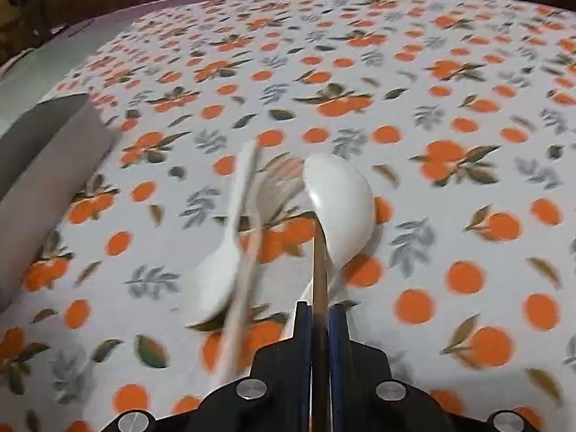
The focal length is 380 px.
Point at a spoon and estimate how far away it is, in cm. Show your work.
Position in the image: (340, 194)
Endpoints: (328, 154), (356, 254)
Apparent span = sqrt((356 - 328)^2 + (254 - 154)^2) = 104 px
True span: about 5.3 cm
Depth = focal length * true span / apparent span = 380 * 5.3 / 104 = 19.4 cm
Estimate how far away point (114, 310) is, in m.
0.196
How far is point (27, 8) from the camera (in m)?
1.233
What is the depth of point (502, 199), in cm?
21.5
